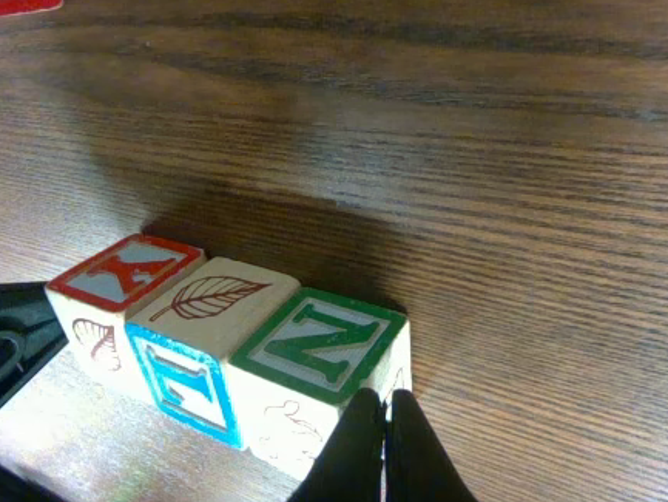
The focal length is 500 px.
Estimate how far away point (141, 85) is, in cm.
12.1
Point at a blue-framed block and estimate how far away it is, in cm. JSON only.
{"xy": [181, 371], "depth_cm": 11.1}
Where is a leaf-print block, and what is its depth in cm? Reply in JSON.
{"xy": [192, 326], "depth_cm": 10.9}
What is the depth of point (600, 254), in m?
0.087
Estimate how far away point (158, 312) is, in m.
0.114
